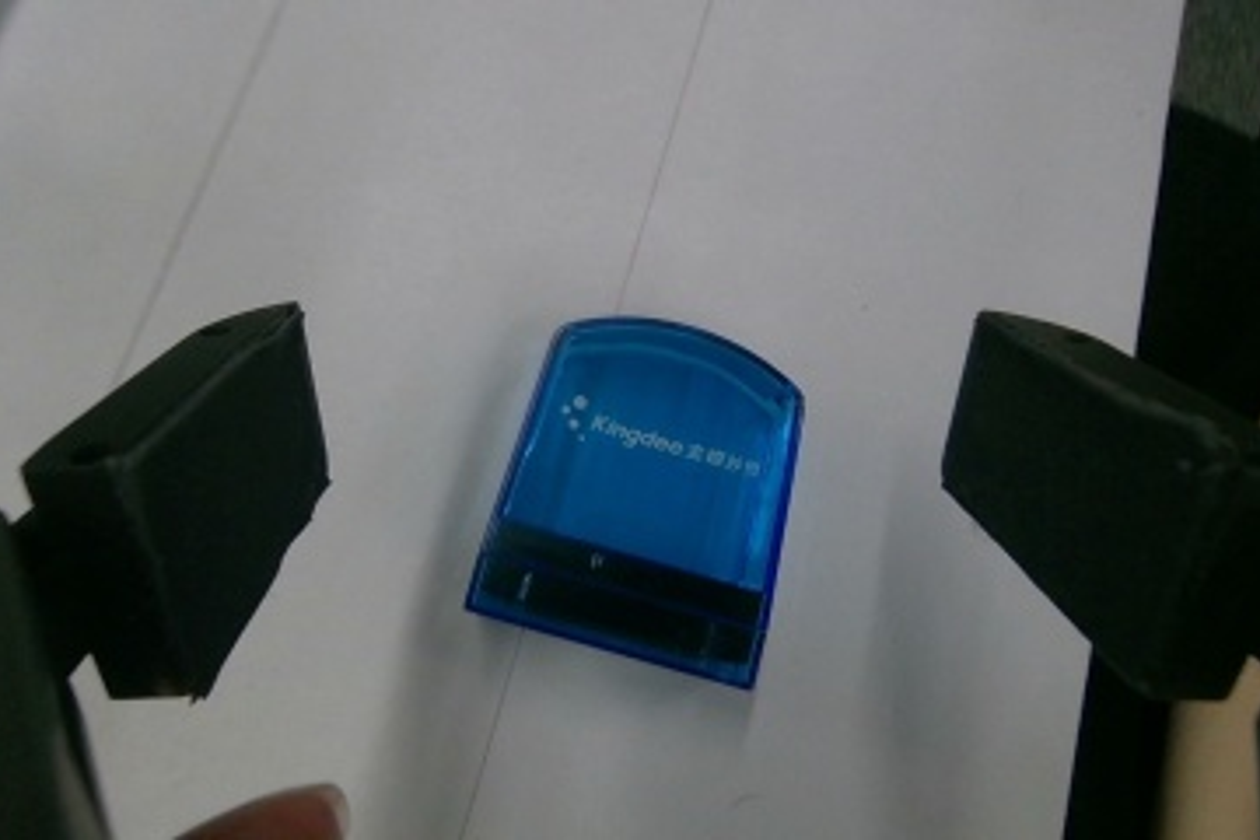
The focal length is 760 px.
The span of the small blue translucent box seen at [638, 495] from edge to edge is 0.048 meters.
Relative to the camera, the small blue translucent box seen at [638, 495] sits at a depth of 0.131 meters.
